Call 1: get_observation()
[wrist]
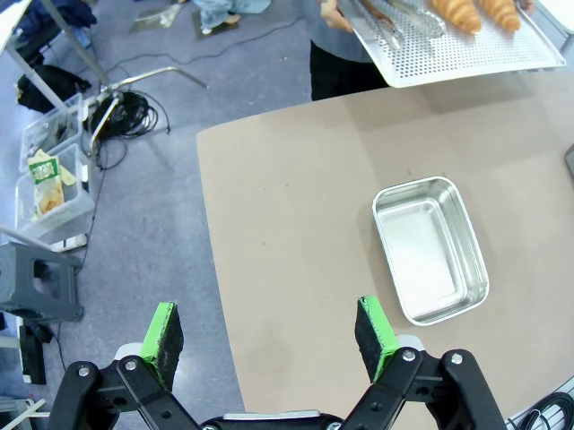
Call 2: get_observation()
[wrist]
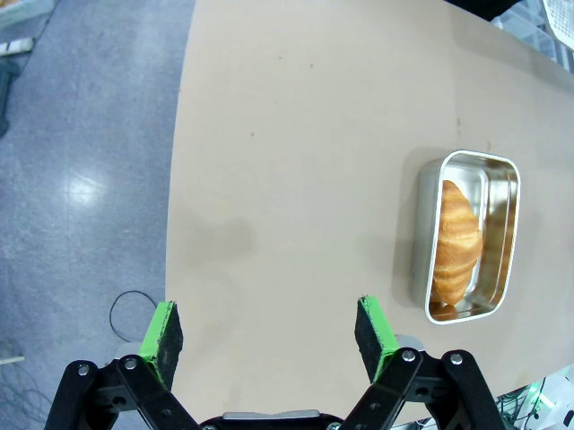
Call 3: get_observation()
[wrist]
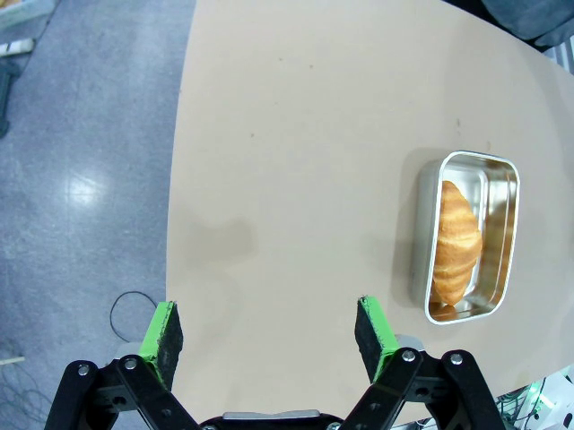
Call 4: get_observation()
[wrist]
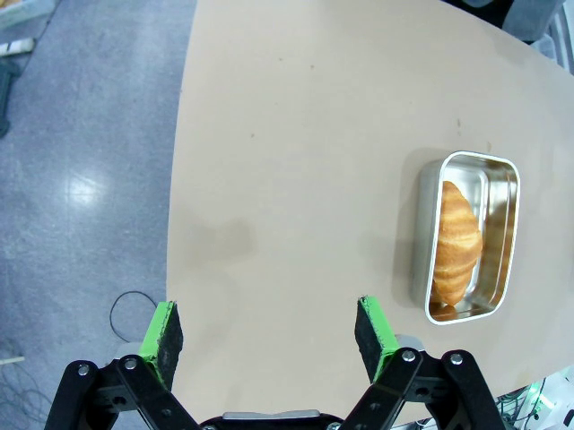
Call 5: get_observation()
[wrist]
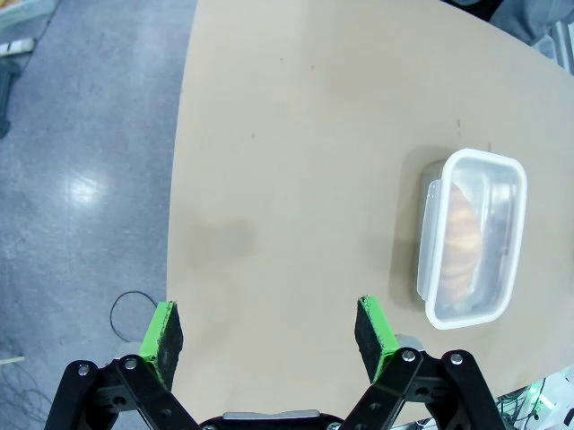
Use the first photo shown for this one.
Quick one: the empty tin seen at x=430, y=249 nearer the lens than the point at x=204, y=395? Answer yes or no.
Yes.

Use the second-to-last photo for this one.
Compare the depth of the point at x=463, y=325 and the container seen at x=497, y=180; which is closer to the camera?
The container seen at x=497, y=180.

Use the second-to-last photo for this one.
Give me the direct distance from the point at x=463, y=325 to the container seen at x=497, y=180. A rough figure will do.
About 203 mm.

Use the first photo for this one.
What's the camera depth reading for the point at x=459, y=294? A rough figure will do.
About 409 mm.

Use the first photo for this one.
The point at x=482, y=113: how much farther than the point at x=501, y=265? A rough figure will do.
About 78 mm.

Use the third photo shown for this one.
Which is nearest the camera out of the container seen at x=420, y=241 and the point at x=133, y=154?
The container seen at x=420, y=241.

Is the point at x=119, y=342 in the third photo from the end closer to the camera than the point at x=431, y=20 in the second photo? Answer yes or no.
No.

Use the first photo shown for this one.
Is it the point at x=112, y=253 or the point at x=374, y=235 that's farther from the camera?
The point at x=112, y=253.

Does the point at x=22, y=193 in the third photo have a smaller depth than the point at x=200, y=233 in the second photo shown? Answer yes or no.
No.

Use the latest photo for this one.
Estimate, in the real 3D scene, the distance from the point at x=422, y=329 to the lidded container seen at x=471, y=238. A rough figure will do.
About 131 mm.

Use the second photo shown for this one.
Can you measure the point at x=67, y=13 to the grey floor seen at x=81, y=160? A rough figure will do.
About 694 mm.

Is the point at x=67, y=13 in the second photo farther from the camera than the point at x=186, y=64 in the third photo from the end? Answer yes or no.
Yes.

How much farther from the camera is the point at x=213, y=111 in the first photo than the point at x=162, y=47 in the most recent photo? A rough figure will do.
552 mm.

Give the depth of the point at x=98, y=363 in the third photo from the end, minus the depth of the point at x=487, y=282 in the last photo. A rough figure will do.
884 mm.

